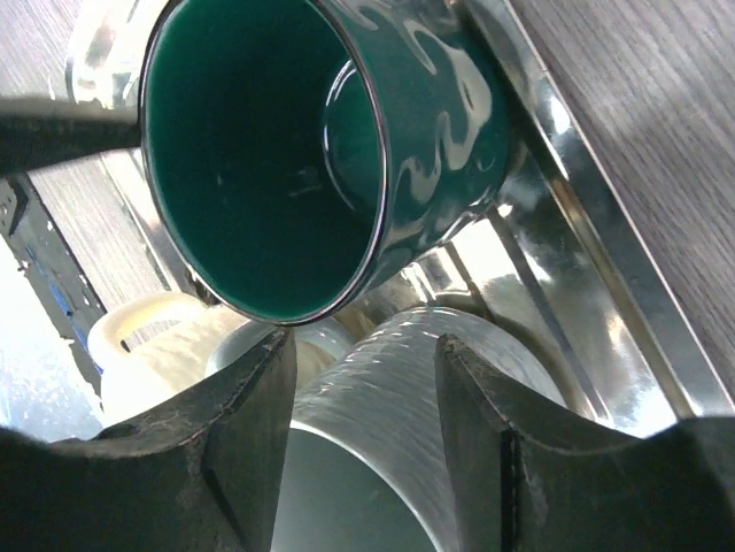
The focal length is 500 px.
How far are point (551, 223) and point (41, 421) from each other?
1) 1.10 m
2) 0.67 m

2)

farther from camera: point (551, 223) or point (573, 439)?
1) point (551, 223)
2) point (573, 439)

1)

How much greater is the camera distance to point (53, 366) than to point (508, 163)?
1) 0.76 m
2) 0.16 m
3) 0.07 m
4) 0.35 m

4)

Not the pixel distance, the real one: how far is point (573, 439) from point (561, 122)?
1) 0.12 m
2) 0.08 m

1)

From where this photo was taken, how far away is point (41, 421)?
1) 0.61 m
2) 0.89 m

1)

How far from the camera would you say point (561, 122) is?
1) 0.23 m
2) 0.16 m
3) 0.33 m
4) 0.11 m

2)

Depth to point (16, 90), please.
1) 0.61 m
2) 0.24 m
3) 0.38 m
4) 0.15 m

3)

